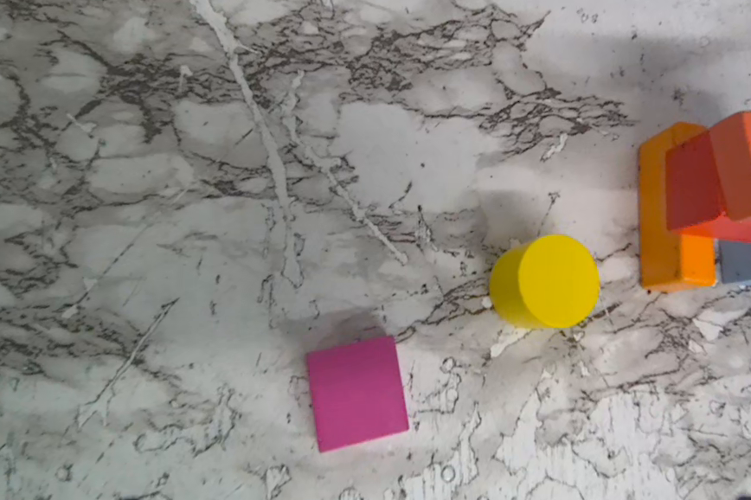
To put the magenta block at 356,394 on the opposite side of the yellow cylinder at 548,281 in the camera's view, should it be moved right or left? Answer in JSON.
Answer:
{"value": "right"}
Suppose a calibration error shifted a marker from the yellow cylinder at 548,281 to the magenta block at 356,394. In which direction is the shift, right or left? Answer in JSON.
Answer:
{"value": "left"}
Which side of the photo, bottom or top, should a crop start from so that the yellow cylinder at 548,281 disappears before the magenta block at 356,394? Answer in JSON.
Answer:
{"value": "top"}
